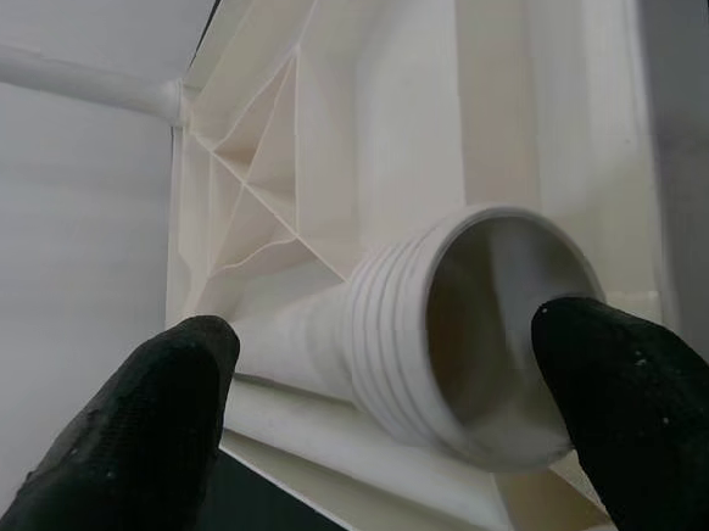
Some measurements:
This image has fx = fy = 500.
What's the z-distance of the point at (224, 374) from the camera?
~3.6 in.

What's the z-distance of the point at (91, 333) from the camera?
~23.3 in.

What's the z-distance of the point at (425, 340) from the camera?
~3.1 in.

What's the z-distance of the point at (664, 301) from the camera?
~3.8 in.

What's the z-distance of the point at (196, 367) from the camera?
~3.1 in.

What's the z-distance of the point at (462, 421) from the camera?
~3.5 in.

